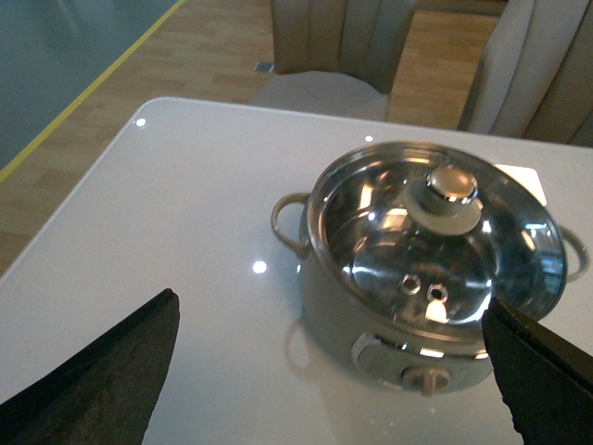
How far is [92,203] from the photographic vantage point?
568mm

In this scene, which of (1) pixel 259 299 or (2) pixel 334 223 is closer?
(2) pixel 334 223

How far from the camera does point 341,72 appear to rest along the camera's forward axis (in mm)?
1423

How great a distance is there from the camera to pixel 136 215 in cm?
55.4

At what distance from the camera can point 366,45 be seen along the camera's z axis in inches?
51.21

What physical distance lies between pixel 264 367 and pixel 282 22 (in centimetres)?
121.3

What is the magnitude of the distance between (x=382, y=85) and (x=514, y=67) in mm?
454

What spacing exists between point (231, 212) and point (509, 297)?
37.9 centimetres

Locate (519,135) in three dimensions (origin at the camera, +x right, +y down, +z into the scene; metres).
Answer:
(0.680, -0.280, 1.114)

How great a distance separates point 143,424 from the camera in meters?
0.084

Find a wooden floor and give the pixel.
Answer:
(104, 109)

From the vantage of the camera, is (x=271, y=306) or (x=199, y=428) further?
(x=271, y=306)

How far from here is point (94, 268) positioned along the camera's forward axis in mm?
491

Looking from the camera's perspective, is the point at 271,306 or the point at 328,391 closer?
the point at 328,391

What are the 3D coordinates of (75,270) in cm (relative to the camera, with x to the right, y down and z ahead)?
(-29.3, 5.6, 48.9)

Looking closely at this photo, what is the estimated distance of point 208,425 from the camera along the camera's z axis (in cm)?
37.9

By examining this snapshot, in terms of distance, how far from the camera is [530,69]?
3.165ft

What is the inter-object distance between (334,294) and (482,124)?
93.8cm
